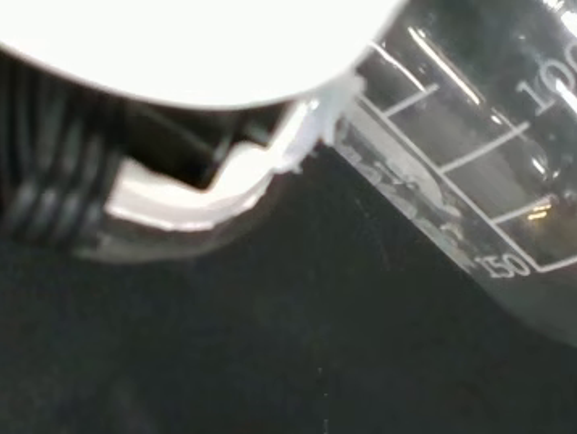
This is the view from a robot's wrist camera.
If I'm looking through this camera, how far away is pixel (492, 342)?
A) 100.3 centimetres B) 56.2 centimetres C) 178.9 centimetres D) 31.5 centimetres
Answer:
D)
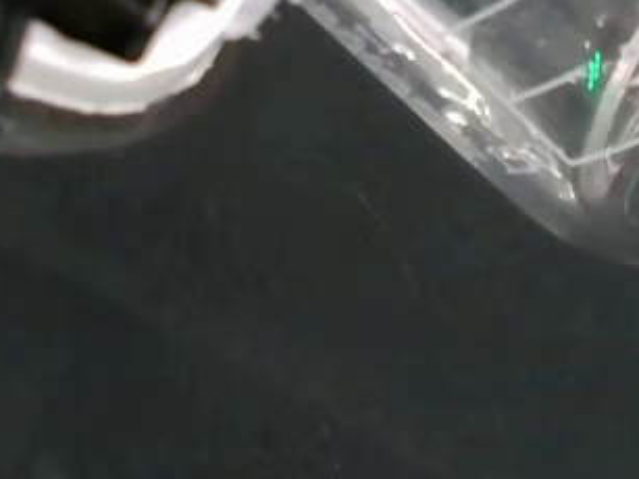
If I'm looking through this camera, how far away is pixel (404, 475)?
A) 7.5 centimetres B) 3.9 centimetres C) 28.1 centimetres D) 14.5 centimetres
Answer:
C)
